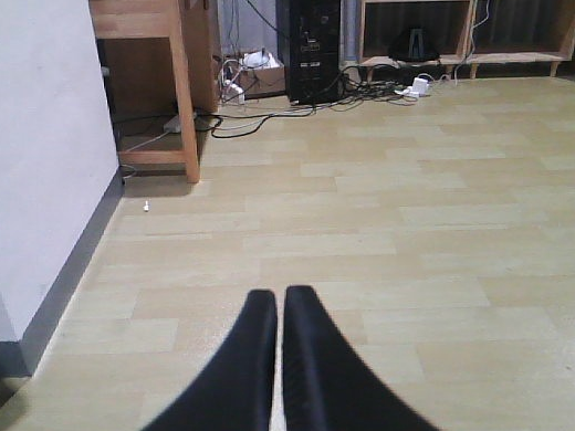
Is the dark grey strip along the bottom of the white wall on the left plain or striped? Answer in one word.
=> Plain
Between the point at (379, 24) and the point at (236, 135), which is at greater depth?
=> The point at (379, 24)
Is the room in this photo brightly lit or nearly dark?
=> Brightly lit
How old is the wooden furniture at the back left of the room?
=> Can't tell from the photo.
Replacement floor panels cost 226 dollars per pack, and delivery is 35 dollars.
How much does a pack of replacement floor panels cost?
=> 226 dollars per pack
